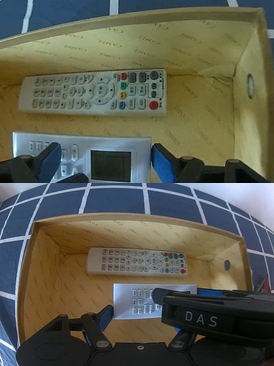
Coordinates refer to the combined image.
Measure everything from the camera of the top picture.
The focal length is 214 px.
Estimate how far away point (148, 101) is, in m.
0.196
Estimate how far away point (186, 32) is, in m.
0.134
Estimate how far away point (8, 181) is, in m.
0.083
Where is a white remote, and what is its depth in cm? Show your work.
Location: (93, 93)
Endpoints: (92, 71), (92, 114)
Size in the image = 114 - 71 = 43 px
True size ≈ 4.6 cm
Distance = focal length * true size / size in the image = 214 * 4.6 / 43 = 22.9 cm
